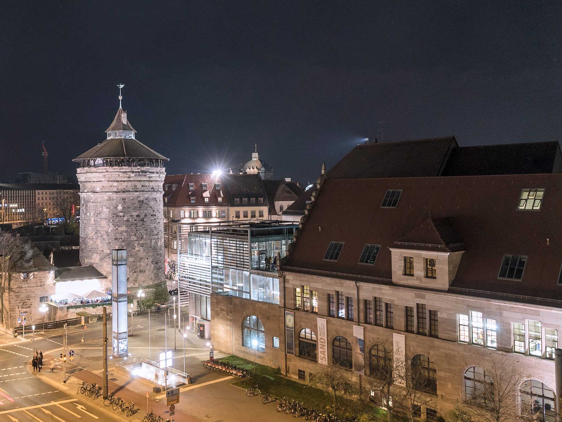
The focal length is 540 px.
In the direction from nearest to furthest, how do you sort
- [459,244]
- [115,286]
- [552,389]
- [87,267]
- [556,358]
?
[556,358] < [552,389] < [459,244] < [115,286] < [87,267]

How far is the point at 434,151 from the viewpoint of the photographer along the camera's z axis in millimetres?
53000

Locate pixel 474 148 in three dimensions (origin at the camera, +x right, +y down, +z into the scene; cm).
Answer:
(1857, -597, 5188)

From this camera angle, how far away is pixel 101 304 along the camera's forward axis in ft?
230

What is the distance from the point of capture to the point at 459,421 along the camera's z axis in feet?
105

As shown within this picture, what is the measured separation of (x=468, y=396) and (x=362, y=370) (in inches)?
319

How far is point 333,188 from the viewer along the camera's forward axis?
4866cm

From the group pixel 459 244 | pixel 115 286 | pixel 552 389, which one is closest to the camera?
pixel 552 389

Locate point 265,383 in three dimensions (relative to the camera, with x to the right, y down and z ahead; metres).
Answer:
(-1.28, 14.01, 43.91)

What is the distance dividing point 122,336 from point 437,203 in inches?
1287

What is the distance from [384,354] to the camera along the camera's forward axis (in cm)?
3844

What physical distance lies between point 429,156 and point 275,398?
90.5 feet

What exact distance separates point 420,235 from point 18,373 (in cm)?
3775

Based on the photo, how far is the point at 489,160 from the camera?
50.0m

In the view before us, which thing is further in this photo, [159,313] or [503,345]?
[159,313]

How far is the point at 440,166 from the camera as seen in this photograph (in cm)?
5128

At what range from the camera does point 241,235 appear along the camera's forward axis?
2089 inches

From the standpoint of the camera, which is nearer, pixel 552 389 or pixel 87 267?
pixel 552 389

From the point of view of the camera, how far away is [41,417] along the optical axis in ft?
127

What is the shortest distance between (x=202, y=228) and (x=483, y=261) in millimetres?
45259

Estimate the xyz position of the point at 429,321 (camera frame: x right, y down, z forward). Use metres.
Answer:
(9.86, 7.37, 35.88)

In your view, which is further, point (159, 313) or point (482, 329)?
point (159, 313)

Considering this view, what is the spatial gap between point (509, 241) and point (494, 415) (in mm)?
10814
